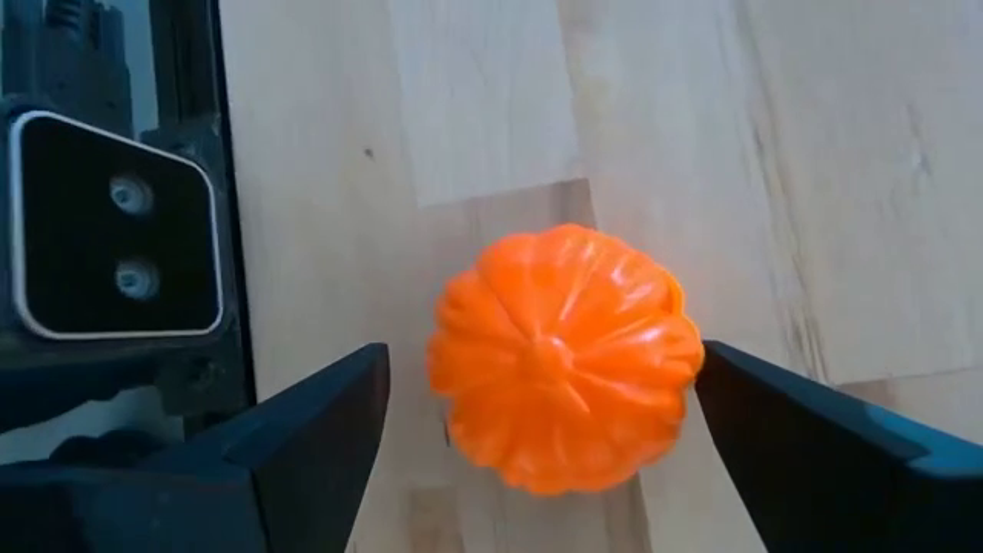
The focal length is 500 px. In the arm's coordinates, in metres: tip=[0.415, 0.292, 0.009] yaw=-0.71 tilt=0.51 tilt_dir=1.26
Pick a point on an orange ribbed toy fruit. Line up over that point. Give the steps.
Orange ribbed toy fruit: at (564, 354)
Spot straight below the gripper: (545, 363)
Offset right in the image: about 0.005 m
Offset up in the image: about 0.003 m
Image right, in the arm's axes = (cos(yaw), sin(yaw)) = (cos(-0.71), sin(-0.71)) = (0.758, -0.652)
Image up, in the arm's axes = (-sin(yaw), cos(yaw)) = (0.652, 0.758)
Move = offset right * image right + offset up * image up = 0.005 * (0.758, -0.652) + 0.003 * (0.652, 0.758) = (0.006, -0.001) m
Target = tip + move = (0.415, 0.292) + (0.006, -0.001) = (0.421, 0.291) m
Length of the move = sqrt(0.006^2 + (-0.001)^2) = 0.006 m
Lined up already (within 0.02 m)? 0.006 < 0.02, so yes
